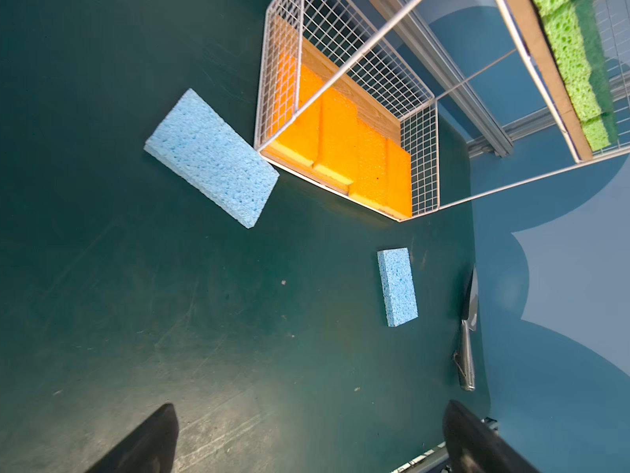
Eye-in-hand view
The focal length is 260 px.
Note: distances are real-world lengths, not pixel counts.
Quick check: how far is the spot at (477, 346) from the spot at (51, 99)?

84.9cm

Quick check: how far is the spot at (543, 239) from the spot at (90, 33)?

87.2cm

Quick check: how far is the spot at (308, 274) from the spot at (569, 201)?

68.0cm

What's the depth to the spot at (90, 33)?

23.2cm

